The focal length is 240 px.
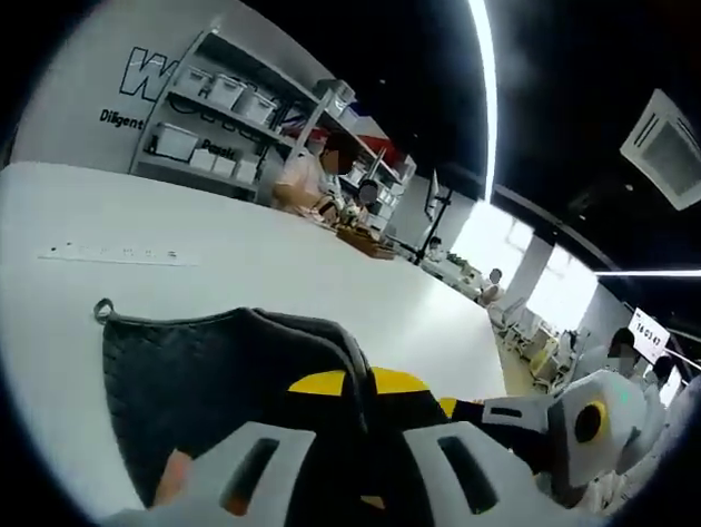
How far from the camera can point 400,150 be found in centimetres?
499.5

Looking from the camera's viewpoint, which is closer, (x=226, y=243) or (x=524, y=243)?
(x=226, y=243)

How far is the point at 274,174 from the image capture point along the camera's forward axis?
1544 millimetres

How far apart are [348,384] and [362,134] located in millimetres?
4943

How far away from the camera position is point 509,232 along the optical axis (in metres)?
4.762

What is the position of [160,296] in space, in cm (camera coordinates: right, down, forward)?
(-23.4, 4.0, 21.9)

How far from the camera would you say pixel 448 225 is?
5418mm

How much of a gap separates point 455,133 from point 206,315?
4.539 meters

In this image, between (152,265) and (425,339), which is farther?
(425,339)

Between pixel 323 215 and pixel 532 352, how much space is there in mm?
4871

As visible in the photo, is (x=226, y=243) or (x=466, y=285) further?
(x=466, y=285)

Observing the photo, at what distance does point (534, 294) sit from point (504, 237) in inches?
62.87

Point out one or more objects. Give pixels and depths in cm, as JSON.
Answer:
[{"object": "white table", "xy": [275, 265], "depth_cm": 49.9}, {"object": "dark grey quilted towel", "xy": [196, 377], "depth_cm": 15.5}]

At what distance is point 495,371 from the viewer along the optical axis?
50.3cm

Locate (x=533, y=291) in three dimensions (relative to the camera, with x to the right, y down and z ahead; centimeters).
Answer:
(438.1, 65.6, 438.0)

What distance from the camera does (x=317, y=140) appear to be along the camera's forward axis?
299.2 centimetres

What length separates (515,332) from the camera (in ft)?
13.399

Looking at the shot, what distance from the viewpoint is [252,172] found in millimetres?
2479
